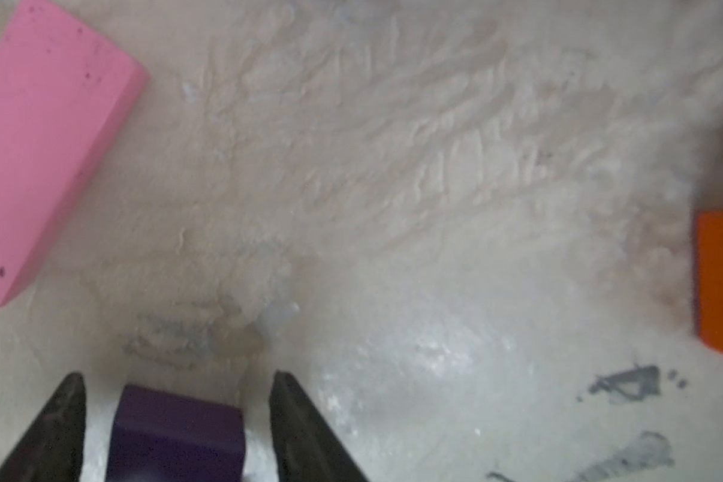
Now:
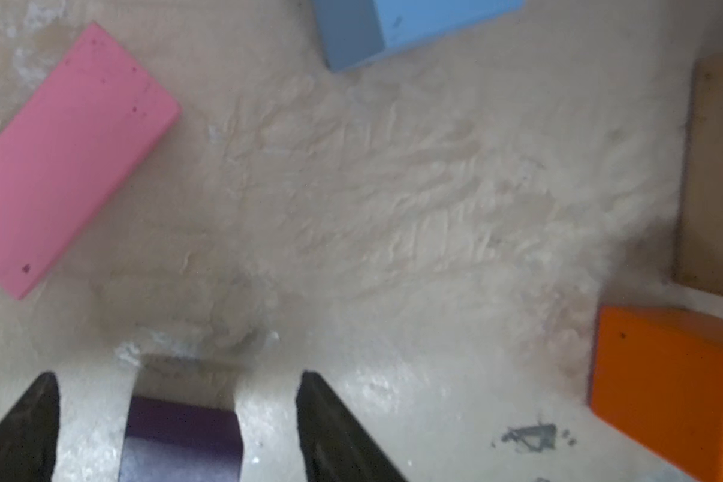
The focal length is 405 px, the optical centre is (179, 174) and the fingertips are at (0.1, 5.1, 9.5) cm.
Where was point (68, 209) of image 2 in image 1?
[35, 199]
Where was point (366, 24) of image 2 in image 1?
out of view
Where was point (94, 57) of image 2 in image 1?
[35, 27]
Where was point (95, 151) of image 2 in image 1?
[52, 131]
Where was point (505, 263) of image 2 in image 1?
[562, 180]
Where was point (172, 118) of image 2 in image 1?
[133, 79]
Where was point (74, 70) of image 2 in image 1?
[15, 45]
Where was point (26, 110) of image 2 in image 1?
out of view
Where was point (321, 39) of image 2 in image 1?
out of view
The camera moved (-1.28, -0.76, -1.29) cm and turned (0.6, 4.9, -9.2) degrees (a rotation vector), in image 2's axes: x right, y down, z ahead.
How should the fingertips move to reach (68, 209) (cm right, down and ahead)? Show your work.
Match in image 1: (35, 199)
Lens distortion: small
Corrected for the turn = (35, 199) rotated by (-0.6, -4.9, 9.2) degrees = (-8, 177)
Parallax in x = -8 - 68 = -76 px
Pixels from centre = -8 - 179 = -187 px
Depth = (focal length × move right - pixels from centre × move ahead) / parallax = (405 × (-1.28) - (-187) × (-1.29)) / (-76) = (-518.4 - 241.23) / (-76) = -759.63 / (-76) = 10.0 cm
Right of the camera = (x - centre x) × depth / focal length = (68 - 179) × 10.0 / 405 = -2.7 cm
Down from the camera = (y - centre y) × depth / focal length = (209 - 174) × 10.0 / 405 = 0.9 cm
Offset = (right, down, depth) - fingertips = (-2.7, 0.9, 10.0) - (0.1, 5.1, 9.5) = (-2.8, -4.2, 0.5) cm
If I closed now, would that point be between the fingertips? no
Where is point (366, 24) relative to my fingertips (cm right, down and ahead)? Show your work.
Match in image 1: out of view, so can't triangulate
Estimated depth ≈ 8.8 cm
Right of the camera ≈ 4.1 cm
Down from the camera ≈ -3.0 cm
Offset = (right, down, depth) - fingertips = (4.1, -3.0, 8.8) - (0.1, 5.1, 9.5) = (4.0, -8.1, -0.7) cm
If I closed now, would that point be between the fingertips? no
